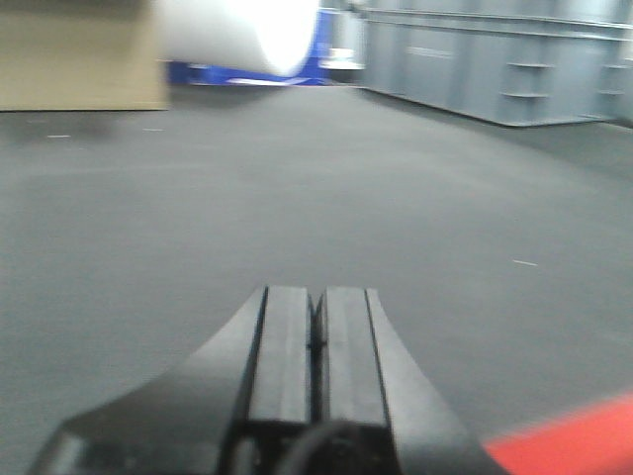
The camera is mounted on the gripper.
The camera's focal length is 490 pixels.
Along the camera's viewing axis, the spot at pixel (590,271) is 17.9 inches out.
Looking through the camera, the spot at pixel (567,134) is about 40.7 inches away.
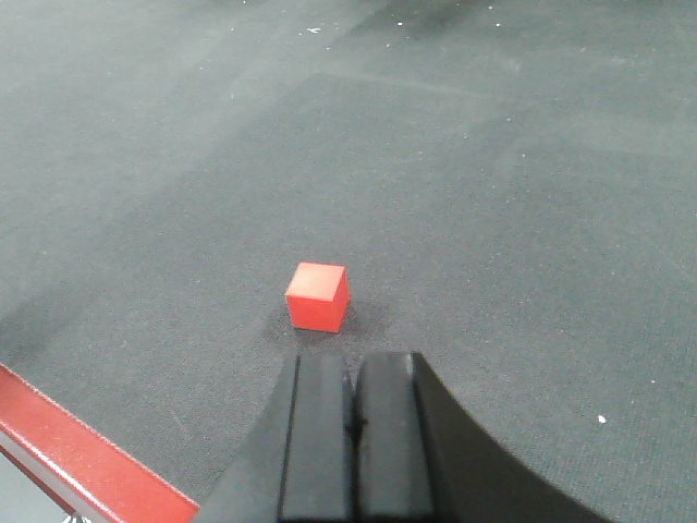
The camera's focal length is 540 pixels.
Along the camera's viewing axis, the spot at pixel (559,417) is 12.5 inches out.
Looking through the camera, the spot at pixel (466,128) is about 22.6 inches away.
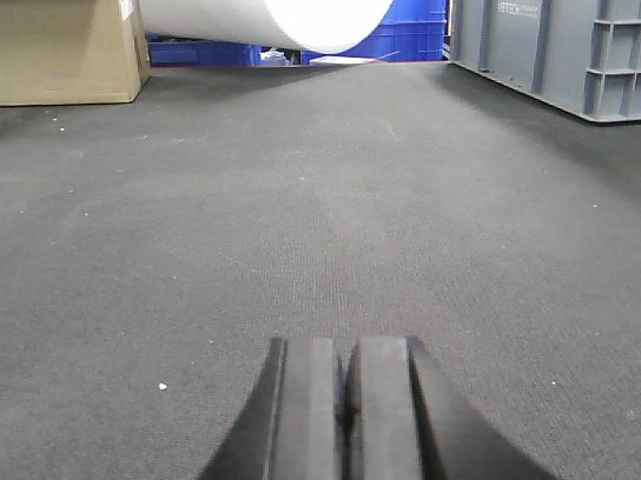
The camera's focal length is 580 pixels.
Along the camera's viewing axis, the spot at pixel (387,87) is 41.2 inches out.
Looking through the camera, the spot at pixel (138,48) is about 42.2 inches away.
